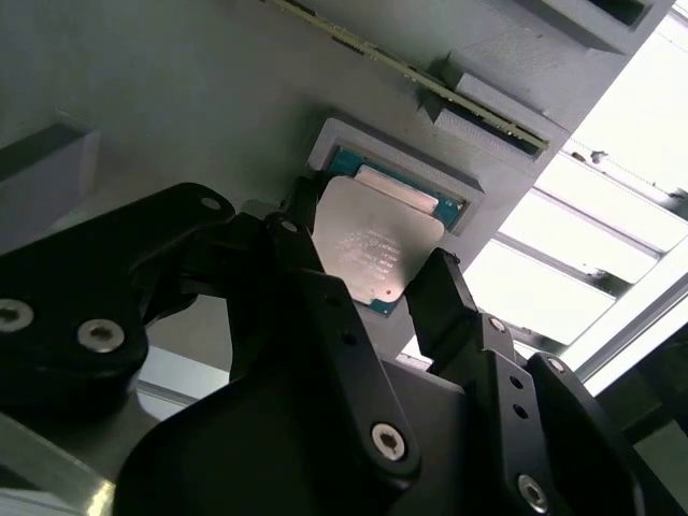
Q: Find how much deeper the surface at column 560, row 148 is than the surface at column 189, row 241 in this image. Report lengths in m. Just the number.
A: 0.047
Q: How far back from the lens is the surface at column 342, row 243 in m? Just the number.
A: 0.145
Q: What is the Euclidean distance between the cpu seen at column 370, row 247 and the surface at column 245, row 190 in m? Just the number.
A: 0.049
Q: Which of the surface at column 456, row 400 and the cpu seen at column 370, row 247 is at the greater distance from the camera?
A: cpu seen at column 370, row 247
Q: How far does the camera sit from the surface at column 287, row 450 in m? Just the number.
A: 0.063
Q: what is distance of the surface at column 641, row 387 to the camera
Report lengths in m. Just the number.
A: 1.413
